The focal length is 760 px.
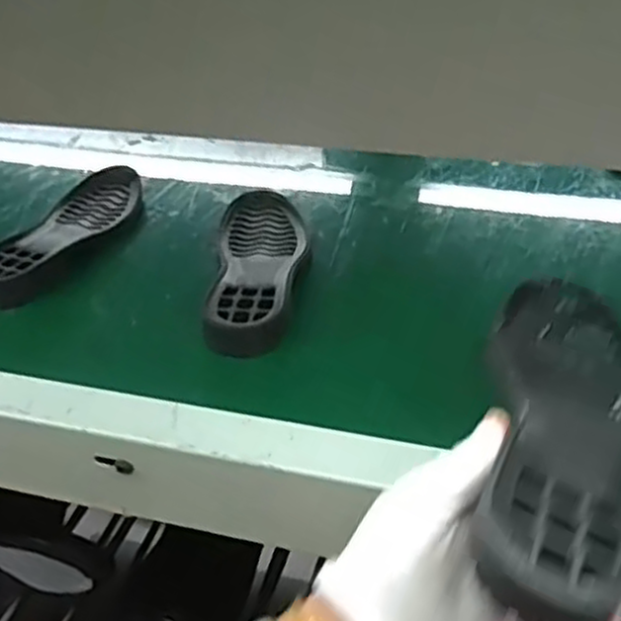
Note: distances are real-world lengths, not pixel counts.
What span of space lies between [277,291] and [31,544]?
49.0cm

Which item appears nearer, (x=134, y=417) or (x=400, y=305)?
(x=134, y=417)

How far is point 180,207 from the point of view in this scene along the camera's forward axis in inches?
29.87

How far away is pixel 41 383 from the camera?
53.9cm

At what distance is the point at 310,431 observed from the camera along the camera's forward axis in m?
0.483

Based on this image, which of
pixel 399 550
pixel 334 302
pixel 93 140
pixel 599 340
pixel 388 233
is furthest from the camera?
pixel 93 140

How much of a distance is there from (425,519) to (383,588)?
0.033 metres

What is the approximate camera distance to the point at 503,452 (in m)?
0.324

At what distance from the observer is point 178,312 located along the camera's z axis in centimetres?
62.8

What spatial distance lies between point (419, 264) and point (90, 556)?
50.6cm

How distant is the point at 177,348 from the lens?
1.991ft

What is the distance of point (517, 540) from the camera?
28.7 centimetres

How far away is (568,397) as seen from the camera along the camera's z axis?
1.247 feet

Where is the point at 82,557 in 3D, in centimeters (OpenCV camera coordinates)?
(-25.6, 27.7, 86.8)

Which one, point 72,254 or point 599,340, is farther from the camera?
point 72,254

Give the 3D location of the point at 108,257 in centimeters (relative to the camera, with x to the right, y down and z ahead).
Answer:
(-17.8, -4.7, 67.7)

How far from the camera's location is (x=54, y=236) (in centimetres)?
68.9

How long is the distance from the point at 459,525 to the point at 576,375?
12.2 centimetres

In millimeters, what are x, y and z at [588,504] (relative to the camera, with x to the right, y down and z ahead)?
(114, 79, 310)

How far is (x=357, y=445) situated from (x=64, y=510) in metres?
0.535

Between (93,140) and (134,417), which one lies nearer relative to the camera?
(134,417)

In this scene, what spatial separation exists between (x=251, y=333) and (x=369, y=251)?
159 mm

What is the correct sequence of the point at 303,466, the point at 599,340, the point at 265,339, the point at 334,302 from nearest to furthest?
the point at 599,340, the point at 303,466, the point at 265,339, the point at 334,302
